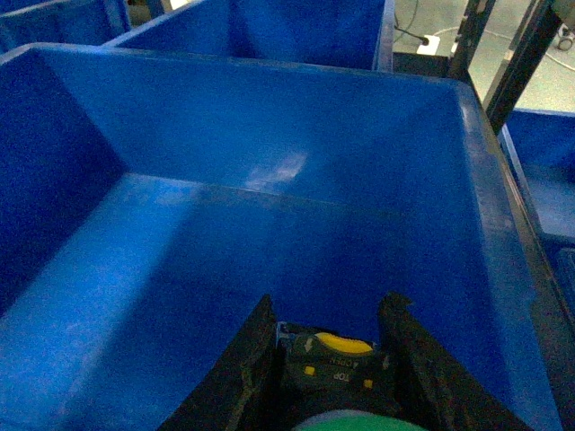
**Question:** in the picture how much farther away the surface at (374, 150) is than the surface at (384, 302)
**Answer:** approx. 29.7 cm

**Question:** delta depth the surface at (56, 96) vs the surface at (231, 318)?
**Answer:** approx. 6.8 cm

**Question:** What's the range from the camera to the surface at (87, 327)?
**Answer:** approx. 34.1 cm

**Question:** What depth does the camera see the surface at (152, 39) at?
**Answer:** approx. 50.8 cm

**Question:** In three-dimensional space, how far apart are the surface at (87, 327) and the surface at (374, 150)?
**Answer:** approx. 33.7 cm

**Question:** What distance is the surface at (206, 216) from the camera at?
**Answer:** approx. 44.0 cm

